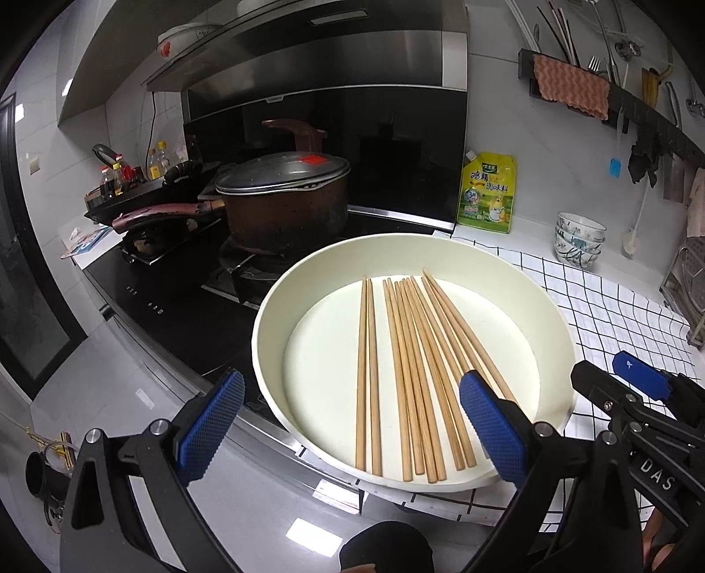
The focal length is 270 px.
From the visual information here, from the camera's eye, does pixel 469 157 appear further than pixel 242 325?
Yes

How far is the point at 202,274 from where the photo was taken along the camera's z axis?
422 millimetres

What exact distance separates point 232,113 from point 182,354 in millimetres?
663

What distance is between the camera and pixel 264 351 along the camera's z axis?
8.06 inches

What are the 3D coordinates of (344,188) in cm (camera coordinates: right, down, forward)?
(-1.1, -14.4, 34.4)

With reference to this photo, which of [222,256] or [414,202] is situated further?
[414,202]

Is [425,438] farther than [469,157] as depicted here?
No

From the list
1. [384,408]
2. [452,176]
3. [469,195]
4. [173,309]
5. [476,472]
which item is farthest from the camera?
[469,195]

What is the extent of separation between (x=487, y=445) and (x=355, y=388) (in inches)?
6.16

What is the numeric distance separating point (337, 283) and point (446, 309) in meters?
0.133

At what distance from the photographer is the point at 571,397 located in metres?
0.142

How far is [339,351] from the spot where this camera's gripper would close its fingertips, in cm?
12.9

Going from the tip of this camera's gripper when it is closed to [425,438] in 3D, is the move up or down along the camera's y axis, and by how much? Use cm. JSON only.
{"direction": "down", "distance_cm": 7.5}

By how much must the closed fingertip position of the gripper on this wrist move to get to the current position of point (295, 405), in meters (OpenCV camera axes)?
(-0.048, 0.058, 0.081)

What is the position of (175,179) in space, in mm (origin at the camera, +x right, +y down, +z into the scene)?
(-319, -210, 377)

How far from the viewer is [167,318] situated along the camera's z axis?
0.335m

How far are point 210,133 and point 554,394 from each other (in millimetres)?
970

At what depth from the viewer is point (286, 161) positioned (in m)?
0.305

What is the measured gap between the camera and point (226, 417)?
0.283 feet

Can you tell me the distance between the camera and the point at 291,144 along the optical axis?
57.6 centimetres

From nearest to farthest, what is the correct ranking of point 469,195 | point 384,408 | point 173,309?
1. point 384,408
2. point 173,309
3. point 469,195

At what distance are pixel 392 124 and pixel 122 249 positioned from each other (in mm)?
727

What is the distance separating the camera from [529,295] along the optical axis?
255mm

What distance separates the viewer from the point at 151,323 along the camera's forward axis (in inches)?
12.83

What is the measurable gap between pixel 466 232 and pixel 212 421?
22.24 inches

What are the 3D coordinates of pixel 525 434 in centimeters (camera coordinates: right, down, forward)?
(5.3, 4.3, 6.2)

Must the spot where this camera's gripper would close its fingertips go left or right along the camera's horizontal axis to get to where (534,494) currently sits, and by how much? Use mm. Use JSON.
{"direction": "right", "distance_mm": 45}
